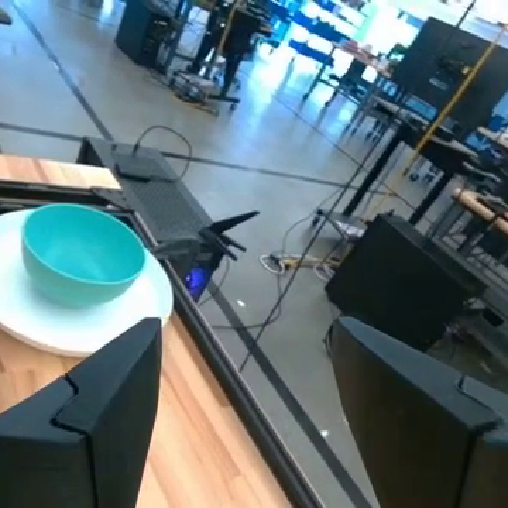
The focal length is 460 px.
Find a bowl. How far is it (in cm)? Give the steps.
Location: (81, 247)
Opposite edges: (23, 256), (144, 256)
Size in the image = 144 - 23 = 121 px
Actual size ~ 14.6 cm
Distance = focal length * actual size / size in the image = 460 * 14.6 / 121 = 55.5 cm
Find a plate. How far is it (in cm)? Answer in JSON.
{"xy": [68, 332], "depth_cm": 51.3}
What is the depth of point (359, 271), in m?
2.52
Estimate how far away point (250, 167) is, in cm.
386.3
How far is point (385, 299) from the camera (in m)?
2.41
